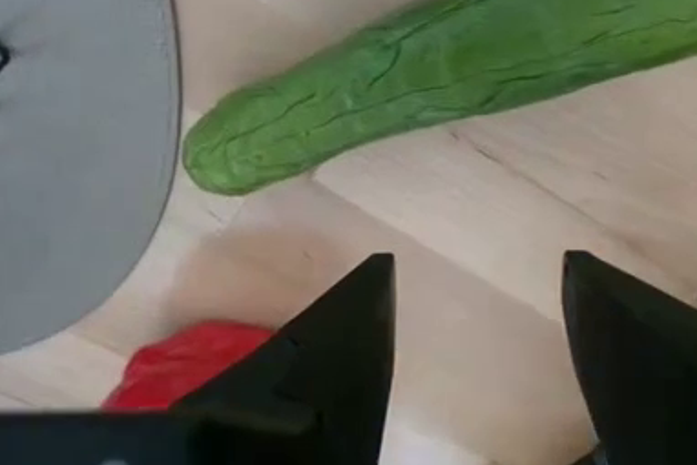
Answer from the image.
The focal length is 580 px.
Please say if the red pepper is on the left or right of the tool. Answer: left
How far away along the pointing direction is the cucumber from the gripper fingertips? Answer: 0.054 meters
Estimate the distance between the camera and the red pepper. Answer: 0.234 meters
